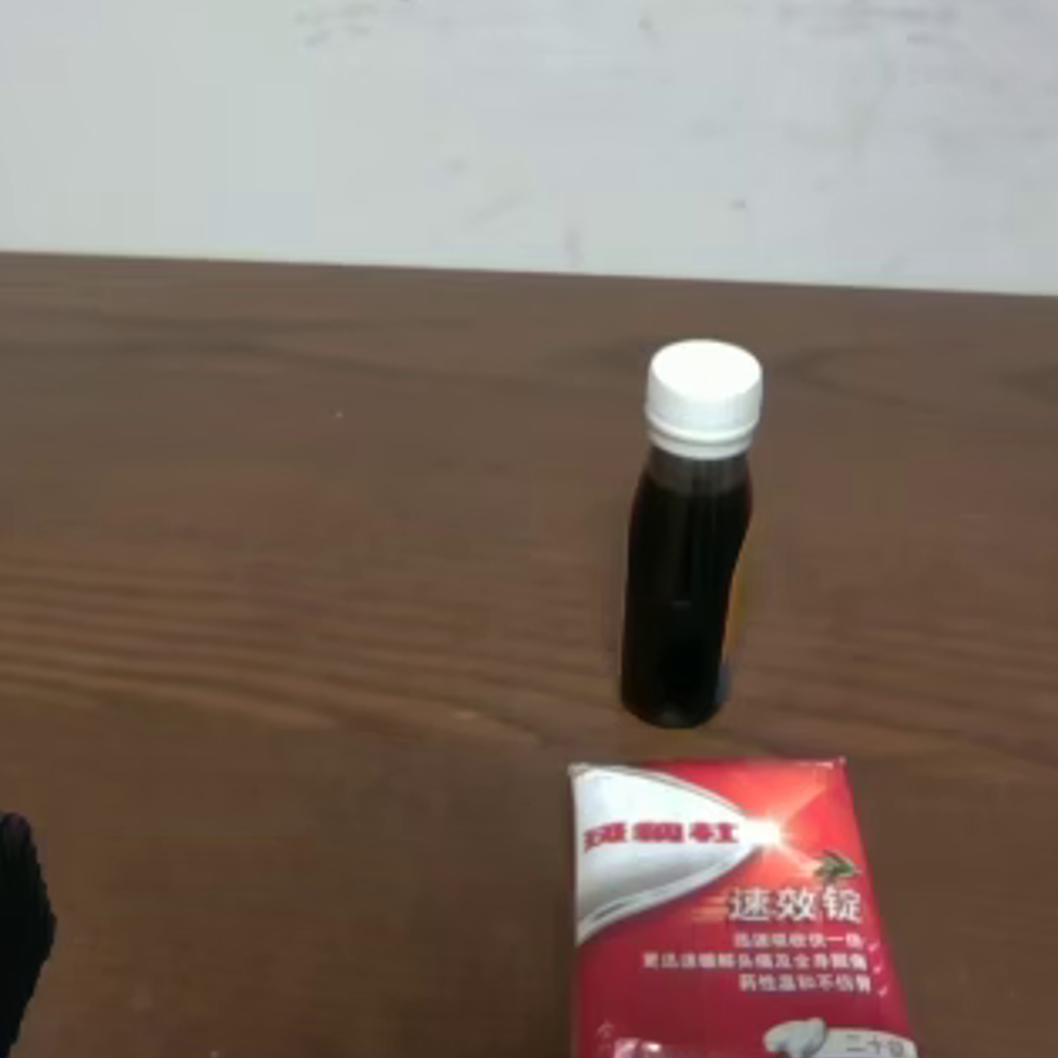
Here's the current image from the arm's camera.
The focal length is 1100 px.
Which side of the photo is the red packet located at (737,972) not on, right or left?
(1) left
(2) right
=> (1)
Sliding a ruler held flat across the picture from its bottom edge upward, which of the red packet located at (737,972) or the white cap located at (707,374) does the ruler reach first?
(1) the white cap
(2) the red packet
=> (2)
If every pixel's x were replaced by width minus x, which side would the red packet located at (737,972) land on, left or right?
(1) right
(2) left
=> (2)
